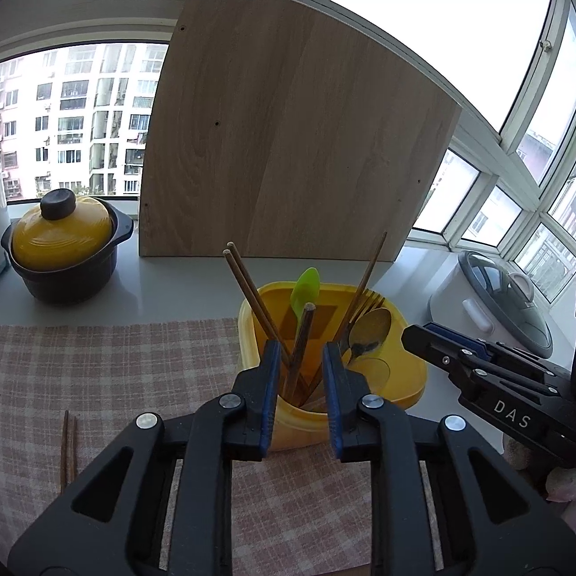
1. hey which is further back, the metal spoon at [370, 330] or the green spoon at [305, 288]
metal spoon
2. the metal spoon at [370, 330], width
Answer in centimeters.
4.4
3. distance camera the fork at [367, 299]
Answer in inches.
9.6
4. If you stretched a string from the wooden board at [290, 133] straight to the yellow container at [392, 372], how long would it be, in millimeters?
329
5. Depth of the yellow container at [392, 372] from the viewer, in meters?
0.225
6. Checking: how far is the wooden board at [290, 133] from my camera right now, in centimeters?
34.7
